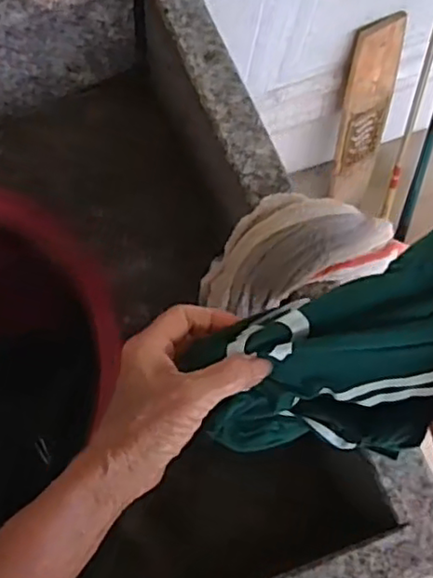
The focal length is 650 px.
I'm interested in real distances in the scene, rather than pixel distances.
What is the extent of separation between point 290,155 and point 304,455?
0.665m

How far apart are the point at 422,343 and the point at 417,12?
68.3cm

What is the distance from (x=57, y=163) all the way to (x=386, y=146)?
67.7cm

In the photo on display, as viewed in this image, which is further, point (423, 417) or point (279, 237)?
point (279, 237)

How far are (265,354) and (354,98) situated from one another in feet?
2.366

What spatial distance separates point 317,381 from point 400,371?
4.8 cm

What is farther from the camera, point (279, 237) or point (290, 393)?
point (279, 237)

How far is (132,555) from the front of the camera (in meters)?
0.647

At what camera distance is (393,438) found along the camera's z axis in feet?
1.327

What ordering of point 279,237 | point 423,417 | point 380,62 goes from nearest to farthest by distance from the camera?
point 423,417 < point 279,237 < point 380,62

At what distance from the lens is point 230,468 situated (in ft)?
2.226

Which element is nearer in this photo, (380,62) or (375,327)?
(375,327)

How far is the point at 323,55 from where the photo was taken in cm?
95.6

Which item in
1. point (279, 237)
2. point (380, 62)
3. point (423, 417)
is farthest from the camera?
point (380, 62)

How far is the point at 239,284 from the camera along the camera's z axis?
1.621 feet

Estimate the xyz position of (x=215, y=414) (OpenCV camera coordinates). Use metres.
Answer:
(-0.001, 0.074, 0.377)

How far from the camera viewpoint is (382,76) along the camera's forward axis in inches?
39.25

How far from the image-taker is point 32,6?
1.813 ft

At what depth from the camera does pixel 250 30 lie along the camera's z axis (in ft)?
2.699

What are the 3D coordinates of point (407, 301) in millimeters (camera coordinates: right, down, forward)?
(109, 8, 390)

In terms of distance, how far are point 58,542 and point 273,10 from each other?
689 millimetres

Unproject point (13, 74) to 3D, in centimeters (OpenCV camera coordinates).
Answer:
(-22.0, -23.1, 68.5)

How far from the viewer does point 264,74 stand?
0.939m
